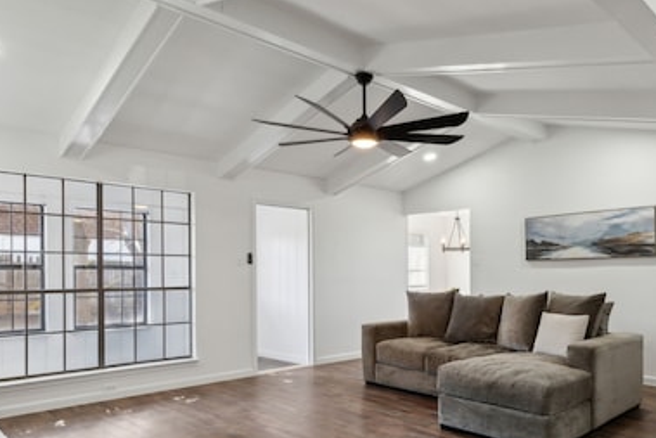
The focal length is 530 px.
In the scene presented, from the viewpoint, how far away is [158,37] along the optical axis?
12.2ft

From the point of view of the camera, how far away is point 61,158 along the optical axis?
5300mm

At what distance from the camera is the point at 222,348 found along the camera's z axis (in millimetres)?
6097

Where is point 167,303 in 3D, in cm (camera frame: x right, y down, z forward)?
(-178, 97, 601)

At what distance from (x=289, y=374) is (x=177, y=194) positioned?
8.13 feet

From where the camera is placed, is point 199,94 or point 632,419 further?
point 199,94

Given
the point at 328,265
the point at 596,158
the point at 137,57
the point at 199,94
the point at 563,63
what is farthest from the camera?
the point at 328,265

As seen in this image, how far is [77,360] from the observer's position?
5.41 meters

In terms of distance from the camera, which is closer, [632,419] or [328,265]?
[632,419]

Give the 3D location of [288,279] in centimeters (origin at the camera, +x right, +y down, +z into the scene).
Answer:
(-56, 90, 766)

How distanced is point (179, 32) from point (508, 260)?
458cm

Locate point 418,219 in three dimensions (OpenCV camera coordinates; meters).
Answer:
(1.68, 0.02, 9.62)

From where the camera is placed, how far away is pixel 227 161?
6.08m

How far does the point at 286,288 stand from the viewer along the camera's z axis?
7688 millimetres

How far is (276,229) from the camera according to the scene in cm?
796

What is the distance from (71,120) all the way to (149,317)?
85.9 inches

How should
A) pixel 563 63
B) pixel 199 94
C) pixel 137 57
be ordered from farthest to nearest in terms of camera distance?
pixel 199 94 > pixel 137 57 > pixel 563 63

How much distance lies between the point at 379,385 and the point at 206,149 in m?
3.17

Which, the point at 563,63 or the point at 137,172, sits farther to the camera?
the point at 137,172

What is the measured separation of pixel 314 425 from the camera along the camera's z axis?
4169mm

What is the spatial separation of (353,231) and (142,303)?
3.06 m

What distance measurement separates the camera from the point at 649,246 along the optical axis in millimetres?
5267

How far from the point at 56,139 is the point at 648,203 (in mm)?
5942
